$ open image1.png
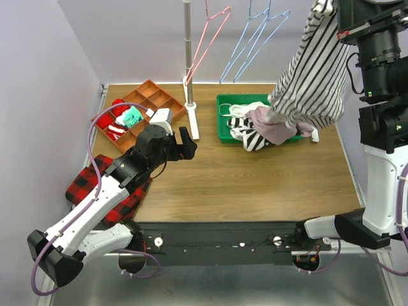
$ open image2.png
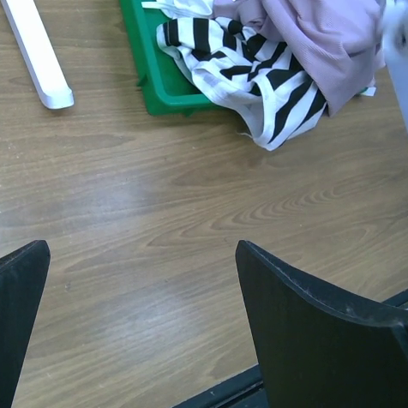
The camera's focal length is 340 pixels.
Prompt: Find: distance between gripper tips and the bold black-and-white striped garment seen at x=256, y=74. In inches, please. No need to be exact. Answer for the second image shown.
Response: 13 inches

